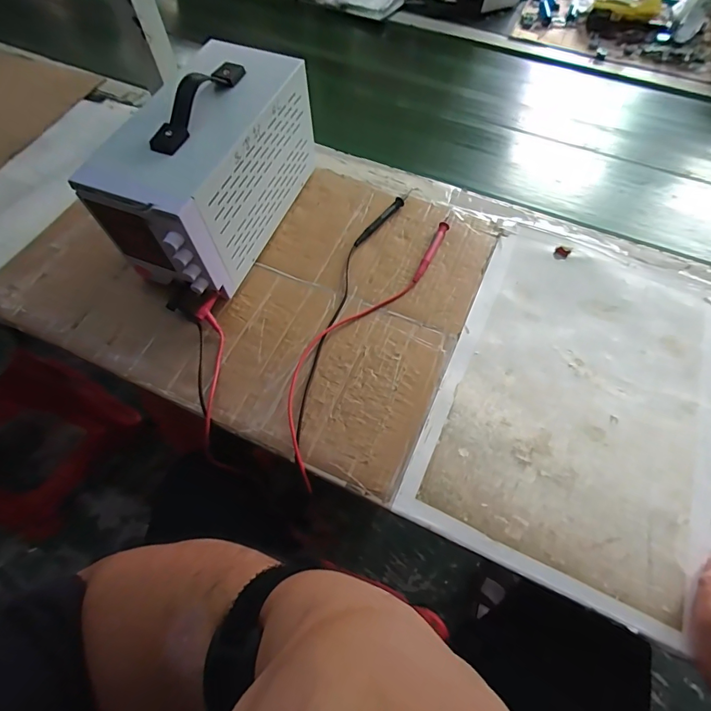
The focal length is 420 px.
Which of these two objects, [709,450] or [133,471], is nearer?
[709,450]

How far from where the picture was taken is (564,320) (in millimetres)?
487

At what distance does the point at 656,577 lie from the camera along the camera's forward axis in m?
0.37

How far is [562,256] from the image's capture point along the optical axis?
0.53m

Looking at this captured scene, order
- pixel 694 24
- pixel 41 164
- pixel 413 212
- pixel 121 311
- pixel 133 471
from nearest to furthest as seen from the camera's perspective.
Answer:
pixel 121 311 → pixel 413 212 → pixel 41 164 → pixel 694 24 → pixel 133 471

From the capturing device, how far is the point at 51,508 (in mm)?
1163

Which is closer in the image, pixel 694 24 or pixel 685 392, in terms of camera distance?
pixel 685 392

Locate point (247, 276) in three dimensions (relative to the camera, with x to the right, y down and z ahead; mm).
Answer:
(-135, -99, 521)

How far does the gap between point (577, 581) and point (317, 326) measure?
14.02 inches

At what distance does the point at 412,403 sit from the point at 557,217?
1.133 ft

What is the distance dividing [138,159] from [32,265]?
256 mm

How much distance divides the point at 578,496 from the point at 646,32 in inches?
35.46

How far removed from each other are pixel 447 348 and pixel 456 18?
76.5 cm

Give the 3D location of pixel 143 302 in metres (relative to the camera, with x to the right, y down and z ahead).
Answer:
(-0.255, -0.064, 0.506)

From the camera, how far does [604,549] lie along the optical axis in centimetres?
37.6

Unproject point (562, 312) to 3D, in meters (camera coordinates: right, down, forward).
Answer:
(0.247, -0.051, 0.491)

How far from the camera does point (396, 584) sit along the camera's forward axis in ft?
3.33

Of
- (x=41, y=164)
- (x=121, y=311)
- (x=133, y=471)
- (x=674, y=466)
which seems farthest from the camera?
(x=133, y=471)

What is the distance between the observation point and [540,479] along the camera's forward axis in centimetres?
40.7

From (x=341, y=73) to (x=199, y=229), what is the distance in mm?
777

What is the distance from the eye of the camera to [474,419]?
437 millimetres

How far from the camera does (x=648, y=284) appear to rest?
50.9 cm

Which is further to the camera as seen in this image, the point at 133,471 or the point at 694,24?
the point at 133,471
